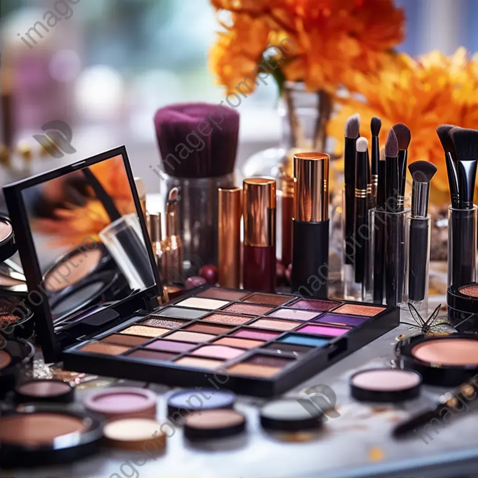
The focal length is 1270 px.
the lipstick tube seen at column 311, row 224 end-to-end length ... 0.083 m
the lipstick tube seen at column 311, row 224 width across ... 0.021 m
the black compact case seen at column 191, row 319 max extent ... 0.191 m
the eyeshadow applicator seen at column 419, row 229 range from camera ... 0.706 m
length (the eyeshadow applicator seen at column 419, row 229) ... 0.078 m
